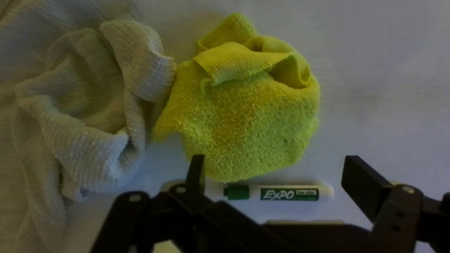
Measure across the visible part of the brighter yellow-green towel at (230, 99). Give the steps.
Actual size ≈ 13.8 cm
Opposite edges: (178, 66), (306, 147)
Size in the image = √((306 − 178)² + (147 − 66)²) = 151 px
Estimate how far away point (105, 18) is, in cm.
25.9
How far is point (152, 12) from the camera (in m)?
0.261
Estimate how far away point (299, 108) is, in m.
0.215
